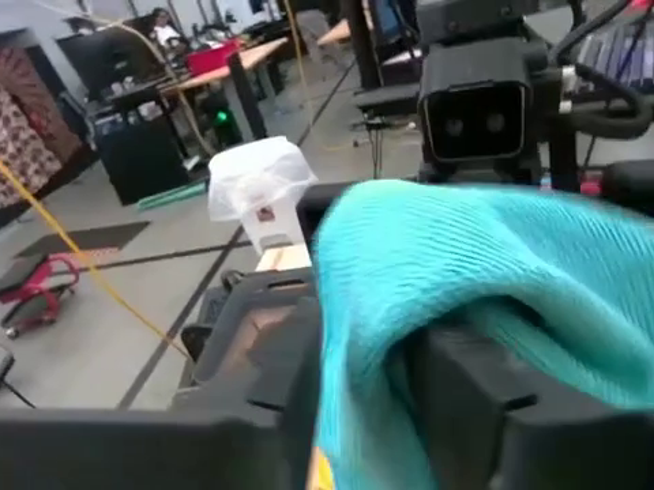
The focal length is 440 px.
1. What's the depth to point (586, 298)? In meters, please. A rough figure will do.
I'd say 0.08 m.
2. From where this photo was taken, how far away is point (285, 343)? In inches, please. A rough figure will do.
I'd estimate 3 in.
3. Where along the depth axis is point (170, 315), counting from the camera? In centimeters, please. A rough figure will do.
Roughly 250 cm.
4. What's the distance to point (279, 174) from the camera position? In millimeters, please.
About 2421 mm.
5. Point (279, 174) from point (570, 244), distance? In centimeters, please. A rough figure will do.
About 238 cm apart.
